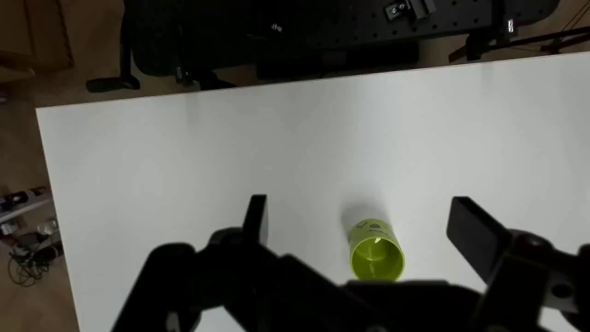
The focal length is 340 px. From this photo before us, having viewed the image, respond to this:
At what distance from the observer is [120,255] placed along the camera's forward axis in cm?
70.4

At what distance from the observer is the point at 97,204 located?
2.262 feet

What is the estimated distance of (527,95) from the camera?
555 mm

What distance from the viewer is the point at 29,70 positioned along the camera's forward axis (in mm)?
1535

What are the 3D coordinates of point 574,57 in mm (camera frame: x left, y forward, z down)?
(-440, 536, -175)

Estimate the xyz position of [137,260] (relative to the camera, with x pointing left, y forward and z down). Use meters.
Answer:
(0.330, 0.701, 0.193)

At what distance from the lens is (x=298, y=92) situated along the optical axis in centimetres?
60.0

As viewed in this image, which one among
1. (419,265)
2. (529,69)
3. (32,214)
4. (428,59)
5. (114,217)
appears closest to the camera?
(529,69)

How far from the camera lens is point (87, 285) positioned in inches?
28.67

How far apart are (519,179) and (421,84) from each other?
0.769ft

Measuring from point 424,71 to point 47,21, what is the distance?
166.8 centimetres

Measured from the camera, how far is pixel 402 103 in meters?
0.581

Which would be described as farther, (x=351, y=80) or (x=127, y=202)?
(x=127, y=202)

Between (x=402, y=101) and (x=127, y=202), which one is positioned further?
(x=127, y=202)

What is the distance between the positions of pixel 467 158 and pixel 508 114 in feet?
0.315

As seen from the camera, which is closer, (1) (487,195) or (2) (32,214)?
(1) (487,195)

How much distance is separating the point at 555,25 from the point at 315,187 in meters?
1.272

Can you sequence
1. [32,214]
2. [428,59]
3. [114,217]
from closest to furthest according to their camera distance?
[114,217]
[428,59]
[32,214]

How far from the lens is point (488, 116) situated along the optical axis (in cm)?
56.8

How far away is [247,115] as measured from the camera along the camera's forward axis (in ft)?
2.028

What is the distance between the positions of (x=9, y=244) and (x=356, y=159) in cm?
188.6

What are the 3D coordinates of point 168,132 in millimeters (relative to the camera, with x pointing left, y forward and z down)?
(243, 642, -67)

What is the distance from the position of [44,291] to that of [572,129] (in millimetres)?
2196
